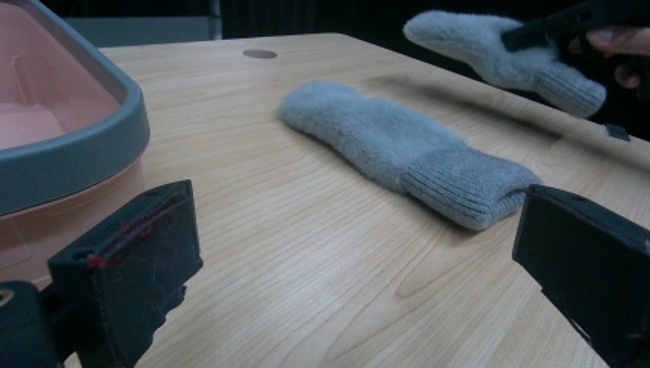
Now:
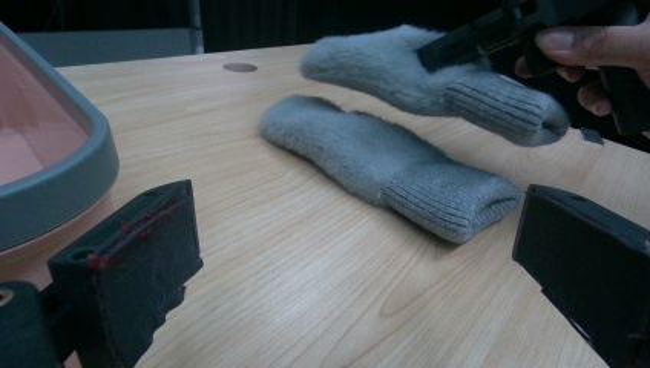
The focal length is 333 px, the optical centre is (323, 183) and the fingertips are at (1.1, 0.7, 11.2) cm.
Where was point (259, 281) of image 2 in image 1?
[277, 257]
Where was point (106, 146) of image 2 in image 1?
[138, 113]
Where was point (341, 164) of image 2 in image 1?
[360, 149]
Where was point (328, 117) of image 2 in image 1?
[349, 102]
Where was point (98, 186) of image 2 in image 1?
[128, 153]
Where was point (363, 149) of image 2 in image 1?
[382, 134]
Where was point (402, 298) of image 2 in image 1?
[418, 280]
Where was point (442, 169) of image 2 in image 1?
[462, 156]
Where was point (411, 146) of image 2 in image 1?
[431, 133]
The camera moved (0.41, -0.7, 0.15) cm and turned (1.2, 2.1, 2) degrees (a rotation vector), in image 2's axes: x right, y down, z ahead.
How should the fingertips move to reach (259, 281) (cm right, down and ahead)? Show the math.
Match in image 1: (277, 257)
Lens distortion: small
Without the rotation = (277, 257) rotated by (-1.2, -2.1, -2) degrees = (267, 267)
Shift in y = 267 - 281 = -14 px
Pixels from centre = 267 - 183 = 84 px
Depth = (focal length * move down - pixels from centre * move ahead) / shift = (333 * (-0.7) - 84 * 0.15) / (-14) = (-233.1 - 12.6) / (-14) = -245.7 / (-14) = 17.6 cm
Right of the camera = (x - centre x) * depth / focal length = (259 - 323) * 17.6 / 333 = -3.4 cm
Down from the camera = (y - centre y) * depth / focal length = (281 - 183) * 17.6 / 333 = 5.2 cm
Offset = (right, down, depth) - fingertips = (-3.4, 5.2, 17.6) - (1.1, 0.7, 11.2) = (-4.5, 4.5, 6.4) cm
Between the fingers? no
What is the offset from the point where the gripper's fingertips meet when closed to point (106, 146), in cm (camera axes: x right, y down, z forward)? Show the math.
Match in image 1: (138, 113)
Lens distortion: small
Without the rotation = (138, 113) rotated by (-1.2, -2.1, -2) degrees = (120, 126)
Shift in y = 126 - 146 = -20 px
Pixels from centre = 126 - 183 = -57 px
Depth = (focal length * move down - pixels from centre * move ahead) / shift = (333 * (-0.7) - (-57) * 0.15) / (-20) = (-233.1 - (-8.55)) / (-20) = -224.55 / (-20) = 11.2 cm
Right of the camera = (x - centre x) * depth / focal length = (106 - 323) * 11.2 / 333 = -7.3 cm
Down from the camera = (y - centre y) * depth / focal length = (146 - 183) * 11.2 / 333 = -1.2 cm
Offset = (right, down, depth) - fingertips = (-7.3, -1.2, 11.2) - (1.1, 0.7, 11.2) = (-8.4, -1.9, 0.0) cm
Between the fingers? no
